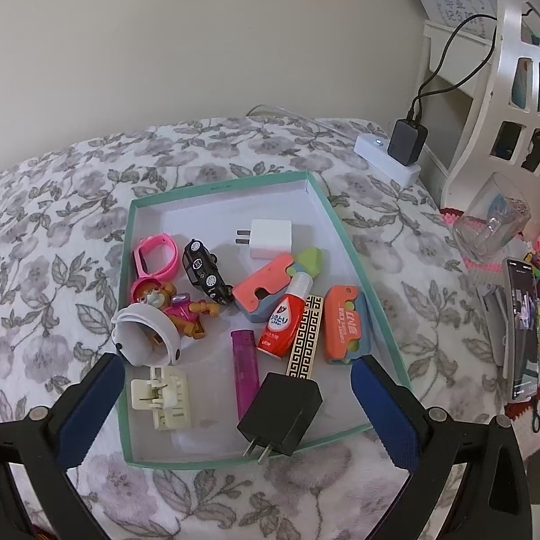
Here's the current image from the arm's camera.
width of the black toy car @ (199, 263), in inches? A rough figure will do. Digits only. -> 1
Estimate the real-world distance between the white charger @ (269, 239) and the black plug adapter @ (407, 143). Report lengths in inches. A rough figure will do. Digits only. -> 11
